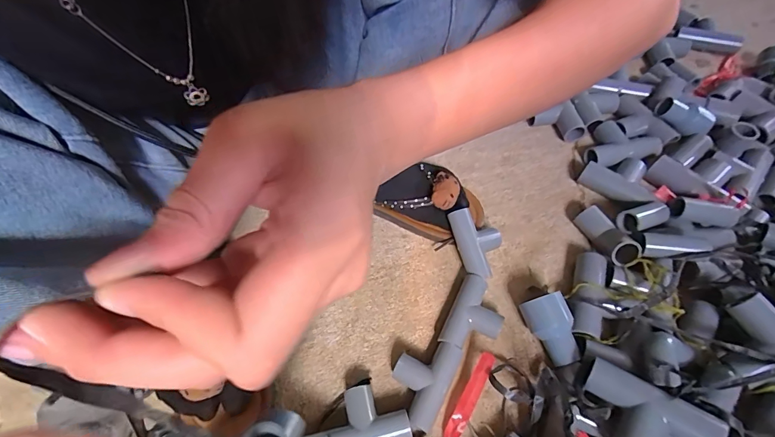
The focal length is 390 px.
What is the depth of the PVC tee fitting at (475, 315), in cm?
43.7
